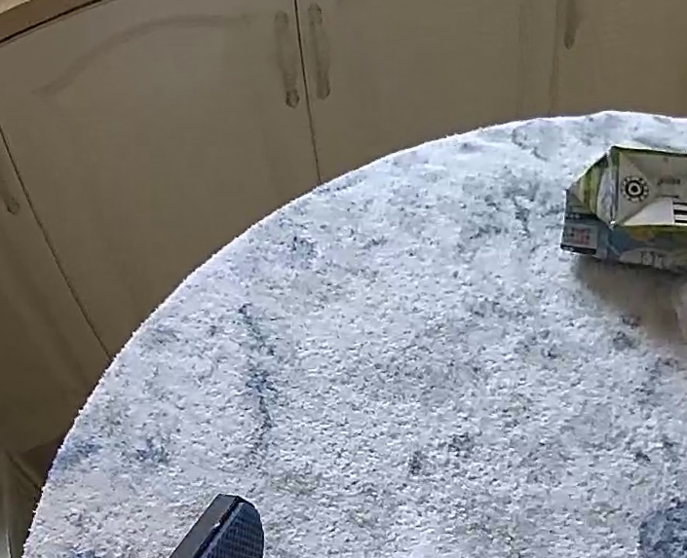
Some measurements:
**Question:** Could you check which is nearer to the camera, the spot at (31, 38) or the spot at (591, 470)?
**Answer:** The spot at (591, 470).

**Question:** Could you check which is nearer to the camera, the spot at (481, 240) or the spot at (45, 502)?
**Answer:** The spot at (45, 502).

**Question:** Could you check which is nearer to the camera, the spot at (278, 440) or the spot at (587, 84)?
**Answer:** The spot at (278, 440).

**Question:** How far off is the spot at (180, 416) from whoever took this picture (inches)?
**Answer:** 9.2 inches.

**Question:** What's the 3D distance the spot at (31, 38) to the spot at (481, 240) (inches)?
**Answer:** 26.4 inches.

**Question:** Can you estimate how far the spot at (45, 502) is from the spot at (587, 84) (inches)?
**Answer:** 41.0 inches.

